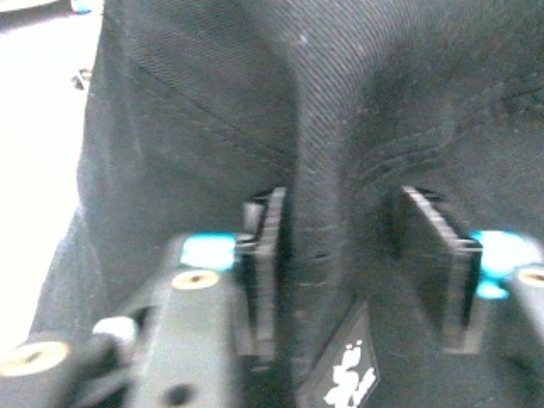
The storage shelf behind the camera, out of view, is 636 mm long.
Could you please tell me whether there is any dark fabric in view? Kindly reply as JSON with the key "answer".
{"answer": "yes"}
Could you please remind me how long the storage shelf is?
The storage shelf is 636 mm long.
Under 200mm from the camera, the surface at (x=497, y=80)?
Yes
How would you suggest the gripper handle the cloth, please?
Pinch a raised fold gently.
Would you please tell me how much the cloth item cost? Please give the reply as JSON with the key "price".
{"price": "can't tell from the photo"}
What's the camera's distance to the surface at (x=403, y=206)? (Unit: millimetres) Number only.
86
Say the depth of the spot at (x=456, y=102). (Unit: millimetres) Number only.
93
